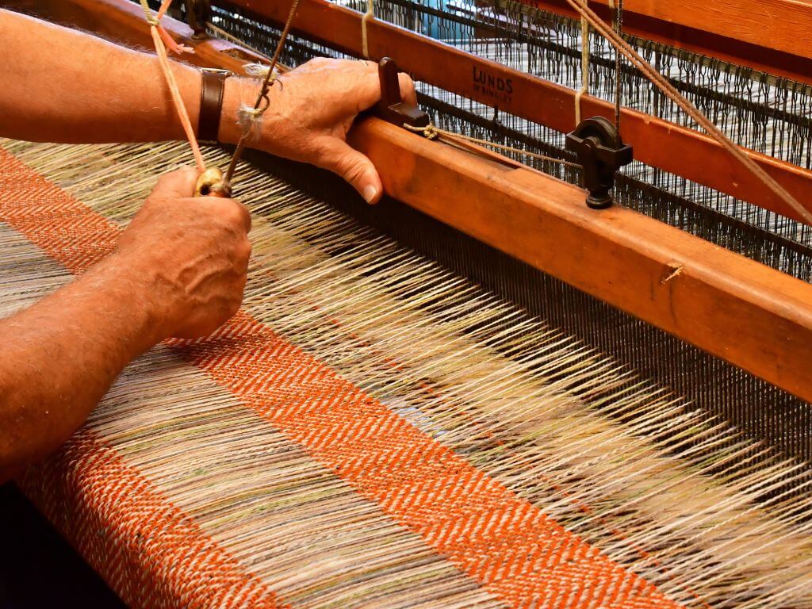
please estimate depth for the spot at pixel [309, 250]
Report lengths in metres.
1.48m.
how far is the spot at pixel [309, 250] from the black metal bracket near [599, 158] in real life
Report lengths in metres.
0.35m.
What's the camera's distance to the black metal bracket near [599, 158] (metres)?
1.23m.
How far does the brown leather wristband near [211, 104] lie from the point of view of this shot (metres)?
1.49m.
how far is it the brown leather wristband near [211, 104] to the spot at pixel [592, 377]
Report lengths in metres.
0.44m.
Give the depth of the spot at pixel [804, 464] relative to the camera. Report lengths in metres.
1.17m.
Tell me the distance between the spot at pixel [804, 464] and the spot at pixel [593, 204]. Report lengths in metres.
0.24m.
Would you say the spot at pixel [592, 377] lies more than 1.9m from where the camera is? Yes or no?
No.
